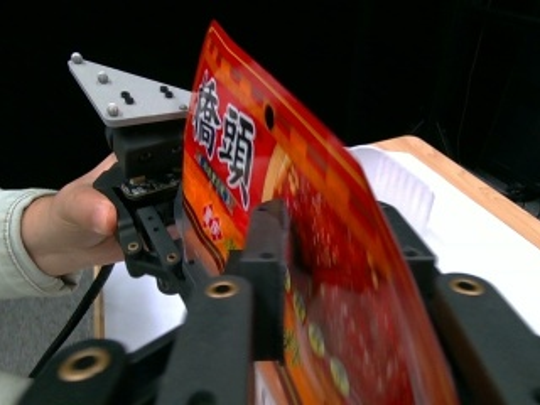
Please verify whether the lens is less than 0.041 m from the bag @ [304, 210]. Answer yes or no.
no

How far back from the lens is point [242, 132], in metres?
It's about 0.132 m away.

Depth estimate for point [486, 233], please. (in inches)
Around 18.4 in.

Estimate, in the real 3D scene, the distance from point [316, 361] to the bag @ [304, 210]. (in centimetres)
About 3.9 cm apart.

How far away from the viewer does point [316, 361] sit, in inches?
3.7 in or so.

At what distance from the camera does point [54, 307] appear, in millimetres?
It's 1260 mm away.

